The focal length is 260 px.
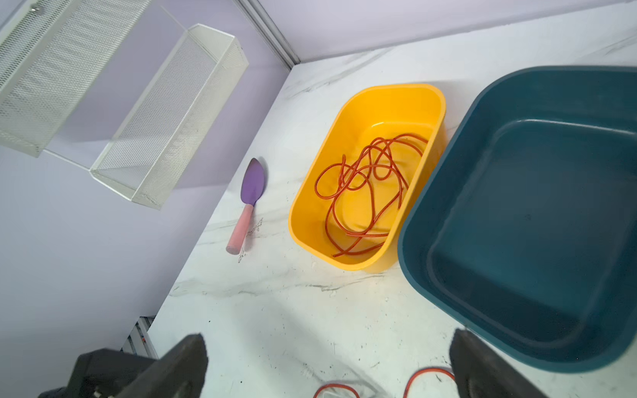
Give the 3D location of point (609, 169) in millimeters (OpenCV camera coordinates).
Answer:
(275, -26, 236)

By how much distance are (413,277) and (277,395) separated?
243mm

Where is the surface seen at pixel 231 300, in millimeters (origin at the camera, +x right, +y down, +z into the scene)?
(-153, 169, 464)

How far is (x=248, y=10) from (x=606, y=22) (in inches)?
25.64

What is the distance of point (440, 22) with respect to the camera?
1.483 feet

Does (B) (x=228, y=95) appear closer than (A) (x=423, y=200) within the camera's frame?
No

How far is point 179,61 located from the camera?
0.532 metres

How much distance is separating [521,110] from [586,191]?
10.3cm

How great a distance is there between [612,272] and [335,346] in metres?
0.274

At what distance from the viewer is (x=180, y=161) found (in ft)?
1.550

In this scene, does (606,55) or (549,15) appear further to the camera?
(549,15)

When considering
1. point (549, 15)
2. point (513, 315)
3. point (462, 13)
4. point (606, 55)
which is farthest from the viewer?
point (462, 13)

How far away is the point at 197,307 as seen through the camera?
51.1 cm

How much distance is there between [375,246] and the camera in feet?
1.109

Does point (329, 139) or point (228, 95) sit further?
point (228, 95)

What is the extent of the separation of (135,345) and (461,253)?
26.66 inches

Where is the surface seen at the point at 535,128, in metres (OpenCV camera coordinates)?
(0.247, -0.075, 0.286)

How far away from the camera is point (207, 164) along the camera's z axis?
2.123ft

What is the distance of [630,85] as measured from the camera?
212 mm

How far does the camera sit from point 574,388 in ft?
0.649

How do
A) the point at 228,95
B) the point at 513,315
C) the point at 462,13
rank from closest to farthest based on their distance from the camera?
the point at 513,315
the point at 462,13
the point at 228,95

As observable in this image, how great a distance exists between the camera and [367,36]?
55.4 cm

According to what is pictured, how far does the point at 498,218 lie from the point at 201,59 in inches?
23.87
